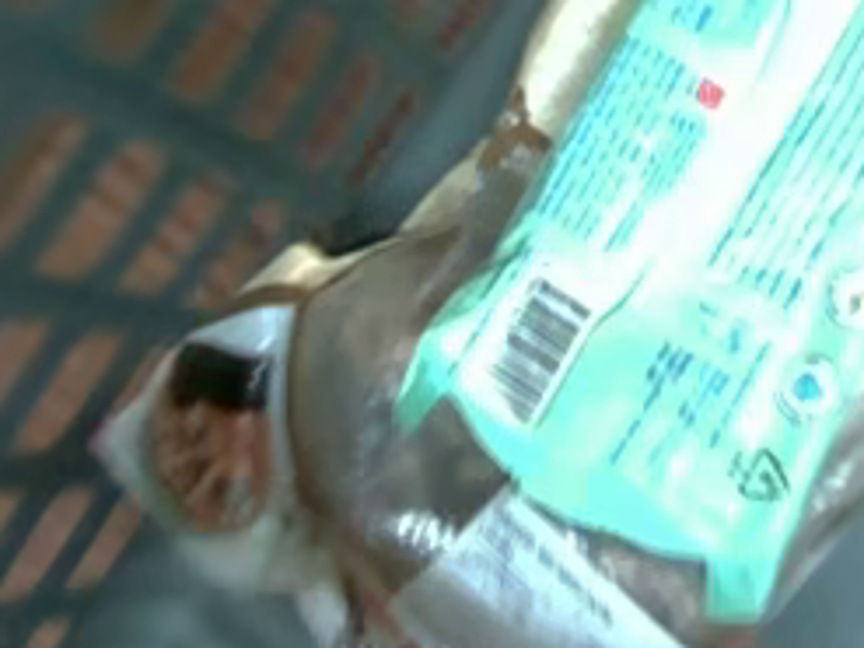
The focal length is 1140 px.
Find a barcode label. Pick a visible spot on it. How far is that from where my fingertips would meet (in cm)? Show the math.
Where the fingertips would meet: pixel (467, 615), depth ≈ 9.5 cm
Barcode label: pixel (550, 320), depth ≈ 20.5 cm
Ahead = object depth - fingertip depth = 20.5 - 9.5 = 11.0 cm
Right of the fingertips ≈ 1.4 cm
Down from the fingertips ≈ -1.4 cm
Straight-line distance = sqrt(ahead^2 + right^2 + down^2) = sqrt(11.0^2 + 1.4^2 + (-1.4)^2) = 11.2 cm
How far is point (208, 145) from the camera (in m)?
0.202
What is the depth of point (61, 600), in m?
0.245
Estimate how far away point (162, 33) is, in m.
0.176
